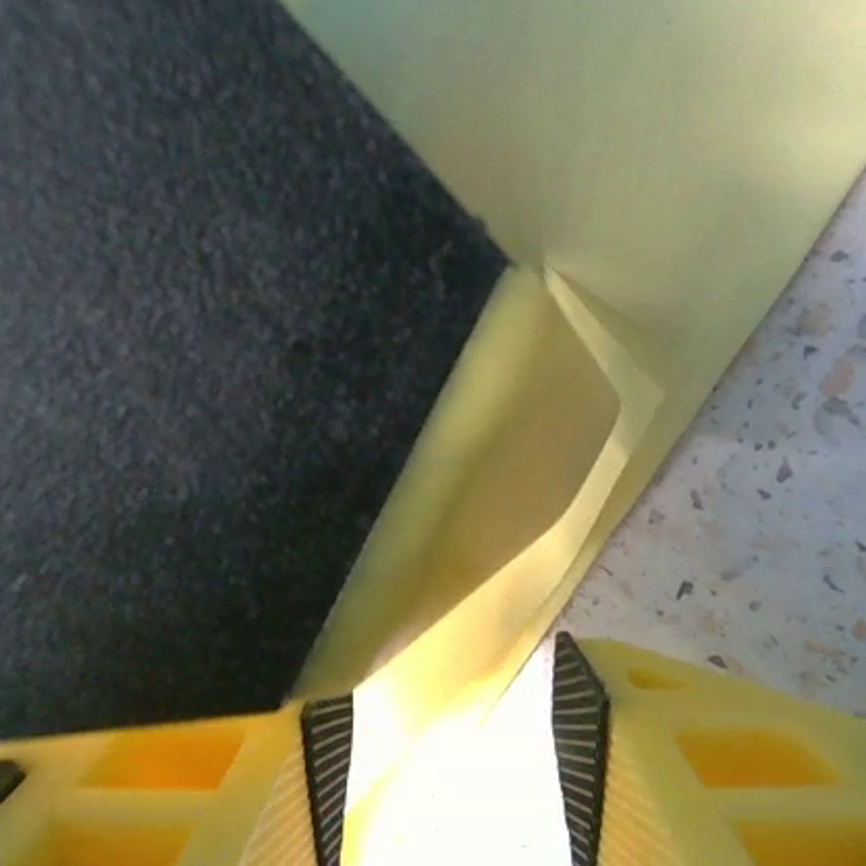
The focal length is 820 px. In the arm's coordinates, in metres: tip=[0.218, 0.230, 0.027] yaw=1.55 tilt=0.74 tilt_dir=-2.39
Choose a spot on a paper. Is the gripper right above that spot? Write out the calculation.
Paper: at (688, 98)
Spot straight below the gripper: (536, 635)
Error right in the picture ≈ 0.024 m
Error up in the picture ≈ 0.070 m
Picture right, in the arm's axes = (cos(yaw), sin(yaw)) = (cos(1.55), sin(1.55)) = (0.021, 1.000)
Picture up, in the arm's axes = (-sin(yaw), cos(yaw)) = (-1.000, 0.021)
Move = error right × picture right + error up × picture up = 0.024 × (0.021, 1.000) + 0.070 × (-1.000, 0.021) = (-0.069, 0.025) m
Goal = tip + move = (0.218, 0.230) + (-0.069, 0.025) = (0.149, 0.255) m
Length of the move = √((-0.069)² + 0.025²) = 0.073 m
Lined up (within 0.02 m)? 0.073 ≥ 0.02, so no
